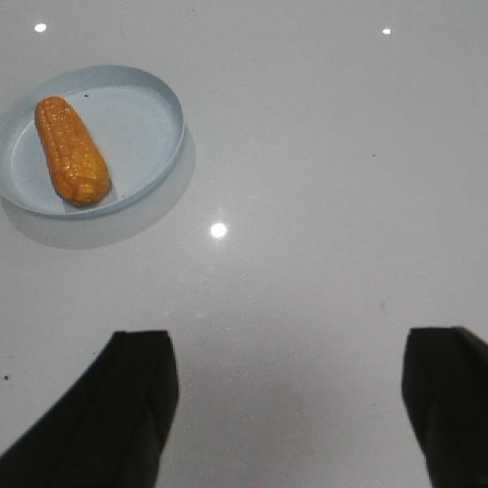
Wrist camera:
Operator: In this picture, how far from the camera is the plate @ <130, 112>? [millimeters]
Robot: 508 millimeters
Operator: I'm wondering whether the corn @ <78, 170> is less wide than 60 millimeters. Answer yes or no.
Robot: yes
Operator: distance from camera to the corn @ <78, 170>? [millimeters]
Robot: 420 millimeters
